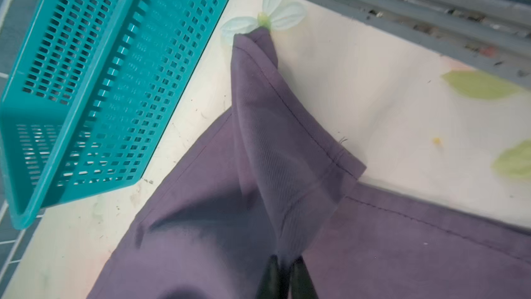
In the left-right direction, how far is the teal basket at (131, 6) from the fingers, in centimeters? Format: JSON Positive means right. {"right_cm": -12.6}
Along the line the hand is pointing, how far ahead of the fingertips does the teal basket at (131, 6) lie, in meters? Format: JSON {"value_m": 0.151}
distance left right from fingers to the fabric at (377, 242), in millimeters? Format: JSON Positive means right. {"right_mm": 71}
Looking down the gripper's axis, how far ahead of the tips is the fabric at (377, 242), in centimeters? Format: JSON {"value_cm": 4.6}
